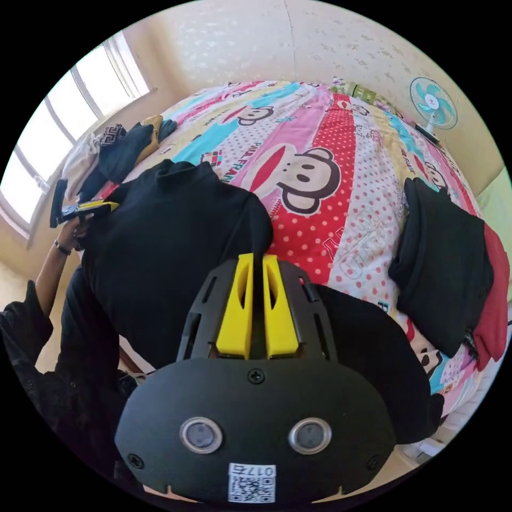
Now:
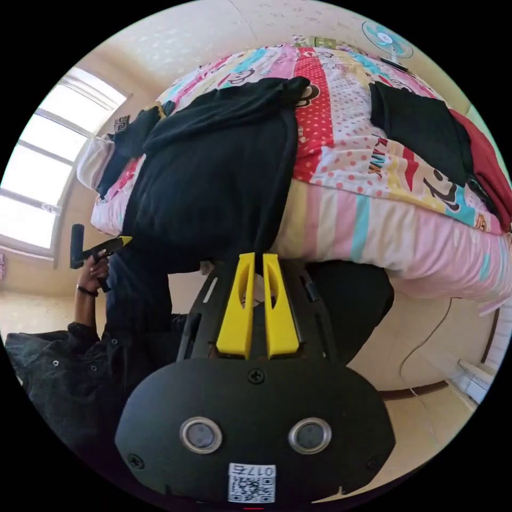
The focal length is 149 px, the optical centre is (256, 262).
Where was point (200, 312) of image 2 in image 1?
on the gripper
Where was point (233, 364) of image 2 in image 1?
on the gripper
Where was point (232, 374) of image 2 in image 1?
on the gripper
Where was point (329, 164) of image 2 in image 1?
hidden
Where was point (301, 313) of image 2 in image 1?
on the gripper
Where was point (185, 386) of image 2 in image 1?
on the gripper
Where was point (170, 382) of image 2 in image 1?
on the gripper
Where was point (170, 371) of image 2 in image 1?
on the gripper
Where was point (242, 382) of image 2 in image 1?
on the gripper
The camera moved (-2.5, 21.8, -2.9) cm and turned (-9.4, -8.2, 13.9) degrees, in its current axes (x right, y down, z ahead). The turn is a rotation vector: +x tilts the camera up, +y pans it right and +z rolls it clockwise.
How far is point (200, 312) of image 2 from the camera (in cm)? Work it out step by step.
In image 1: it moves with the camera, so can't triangulate
Depth ≈ 7.3 cm
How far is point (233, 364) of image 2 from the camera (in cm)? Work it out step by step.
In image 1: it moves with the camera, so can't triangulate
Depth ≈ 4.8 cm
